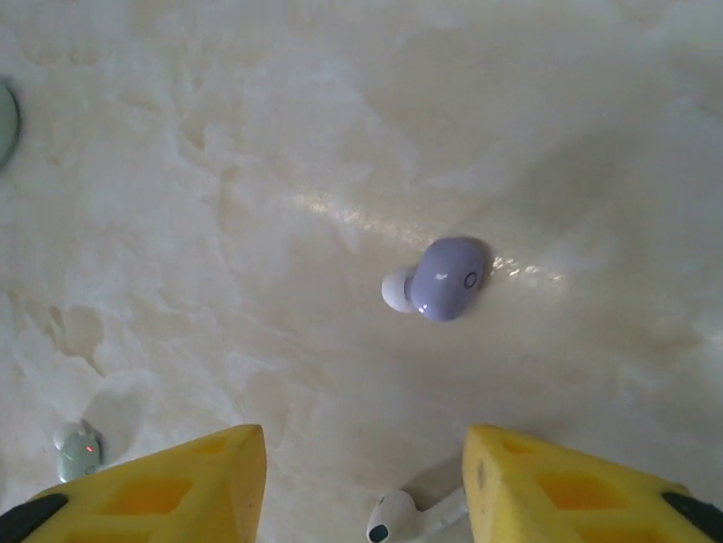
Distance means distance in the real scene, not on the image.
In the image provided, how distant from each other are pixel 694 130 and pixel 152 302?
0.584ft

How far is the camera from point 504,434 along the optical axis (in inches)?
3.28

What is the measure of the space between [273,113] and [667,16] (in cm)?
10.5

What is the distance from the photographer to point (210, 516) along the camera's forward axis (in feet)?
0.20

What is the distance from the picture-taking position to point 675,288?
9.9cm

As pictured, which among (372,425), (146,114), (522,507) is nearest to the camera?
(522,507)

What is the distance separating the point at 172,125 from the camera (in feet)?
0.54

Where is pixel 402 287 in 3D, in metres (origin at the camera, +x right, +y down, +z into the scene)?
(0.011, 0.004, 0.120)

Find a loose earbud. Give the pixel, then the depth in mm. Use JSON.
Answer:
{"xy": [444, 278], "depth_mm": 109}

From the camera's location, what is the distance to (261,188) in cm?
14.8

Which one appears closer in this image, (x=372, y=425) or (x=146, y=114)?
(x=372, y=425)

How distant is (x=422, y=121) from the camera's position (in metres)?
0.12

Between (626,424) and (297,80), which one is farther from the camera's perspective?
(297,80)

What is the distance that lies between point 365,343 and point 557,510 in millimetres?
80

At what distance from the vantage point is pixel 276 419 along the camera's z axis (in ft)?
0.50

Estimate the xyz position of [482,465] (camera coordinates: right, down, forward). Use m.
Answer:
(0.022, 0.035, 0.080)

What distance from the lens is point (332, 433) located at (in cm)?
14.2
